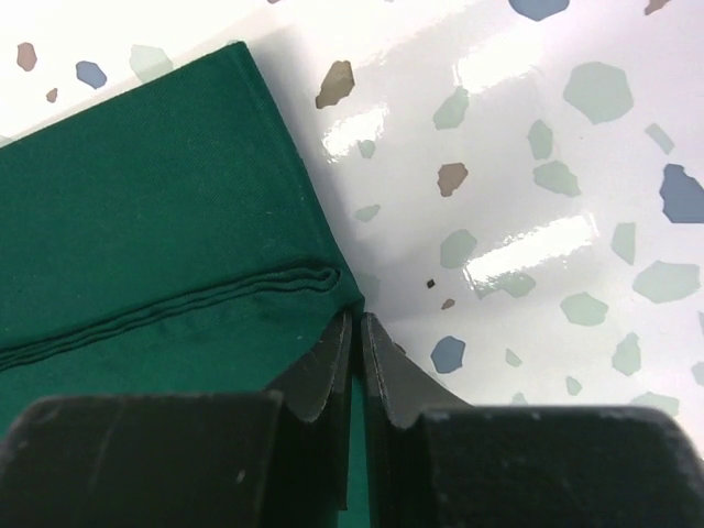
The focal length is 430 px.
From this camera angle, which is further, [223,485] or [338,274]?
[338,274]

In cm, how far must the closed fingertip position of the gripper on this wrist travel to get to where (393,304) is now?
1.4

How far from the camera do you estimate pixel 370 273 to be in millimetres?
149

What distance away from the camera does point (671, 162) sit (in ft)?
0.416

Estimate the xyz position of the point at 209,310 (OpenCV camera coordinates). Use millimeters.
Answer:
(-53, 14, 151)

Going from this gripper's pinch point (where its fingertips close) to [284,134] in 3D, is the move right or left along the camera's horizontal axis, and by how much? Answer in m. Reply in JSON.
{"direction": "left", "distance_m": 0.022}

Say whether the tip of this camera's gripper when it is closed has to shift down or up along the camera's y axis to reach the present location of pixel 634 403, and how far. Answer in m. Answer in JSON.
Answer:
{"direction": "down", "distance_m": 0.031}

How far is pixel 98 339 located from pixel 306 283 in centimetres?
8.4

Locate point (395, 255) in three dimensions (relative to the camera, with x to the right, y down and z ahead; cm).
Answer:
(1.2, -0.5, 14.6)

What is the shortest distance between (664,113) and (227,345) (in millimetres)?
157

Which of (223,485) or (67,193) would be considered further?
(67,193)

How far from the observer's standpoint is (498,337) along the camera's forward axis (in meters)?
0.153

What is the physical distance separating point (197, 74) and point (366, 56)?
5.0 centimetres

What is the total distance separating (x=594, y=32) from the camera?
11.7 centimetres

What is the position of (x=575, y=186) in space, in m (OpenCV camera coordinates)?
(0.066, -0.026, 0.132)

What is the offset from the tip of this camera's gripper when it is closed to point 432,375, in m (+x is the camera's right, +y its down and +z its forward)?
(0.028, 0.021, 0.012)

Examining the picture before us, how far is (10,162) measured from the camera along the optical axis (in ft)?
0.460

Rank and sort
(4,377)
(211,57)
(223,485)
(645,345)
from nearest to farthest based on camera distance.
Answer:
(223,485)
(211,57)
(645,345)
(4,377)

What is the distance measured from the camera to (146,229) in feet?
0.471

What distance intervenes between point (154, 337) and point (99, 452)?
0.454 ft

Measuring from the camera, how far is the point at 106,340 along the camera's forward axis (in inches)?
6.27

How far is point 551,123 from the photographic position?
12.6 cm

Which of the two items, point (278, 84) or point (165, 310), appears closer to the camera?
point (278, 84)

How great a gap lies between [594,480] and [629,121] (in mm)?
126

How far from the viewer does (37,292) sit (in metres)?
0.156

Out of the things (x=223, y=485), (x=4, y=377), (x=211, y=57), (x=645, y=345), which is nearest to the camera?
(x=223, y=485)

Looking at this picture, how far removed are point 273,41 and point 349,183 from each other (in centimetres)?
4.6
